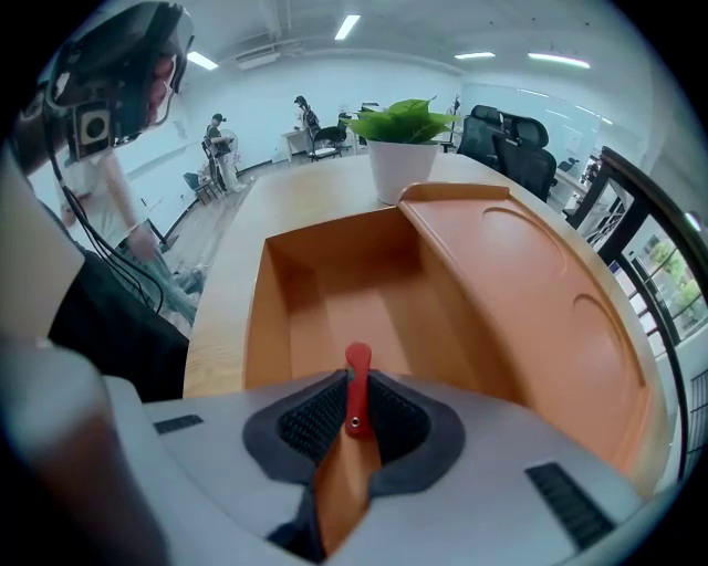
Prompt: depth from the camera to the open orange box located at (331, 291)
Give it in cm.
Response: 16.4 cm.

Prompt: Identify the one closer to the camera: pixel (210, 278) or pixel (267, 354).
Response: Pixel (267, 354) is in front.

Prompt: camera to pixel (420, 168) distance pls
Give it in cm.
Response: Roughly 20.2 cm from the viewpoint.

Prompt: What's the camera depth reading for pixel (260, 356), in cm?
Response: The camera is 9.2 cm from pixel (260, 356).

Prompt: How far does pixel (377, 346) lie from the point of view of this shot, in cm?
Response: Its depth is about 13.3 cm.

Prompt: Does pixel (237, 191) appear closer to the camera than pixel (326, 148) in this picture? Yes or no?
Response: No

